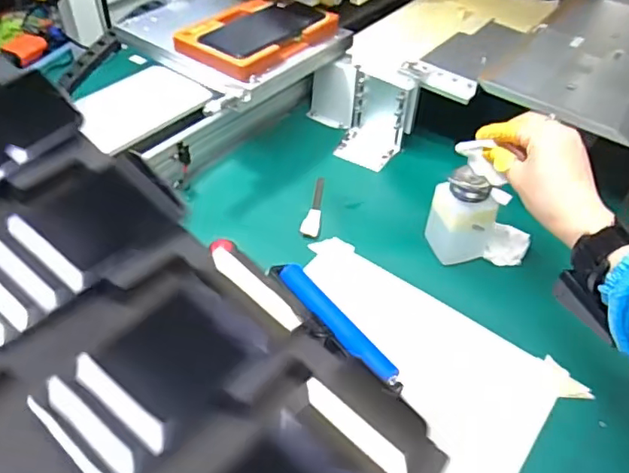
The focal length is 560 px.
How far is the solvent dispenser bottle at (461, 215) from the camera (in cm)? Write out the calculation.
Edges: (468, 166), (444, 265)
Actual span parallel to the image plane ≈ 10.8 cm
Span in pixels = √((468 - 444)² + (265 - 166)²) = 102 px
Distance from the camera = focal length · actual span / span in pixels = 560 · 10.8 / 102 = 59.3 cm
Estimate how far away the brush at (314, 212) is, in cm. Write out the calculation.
Edges: (320, 177), (307, 237)
Actual span parallel to the image plane ≈ 7.5 cm
Span in pixels = √((320 - 307)² + (237 - 177)²) = 61 px
Distance from the camera = focal length · actual span / span in pixels = 560 · 7.5 / 61 = 68.9 cm
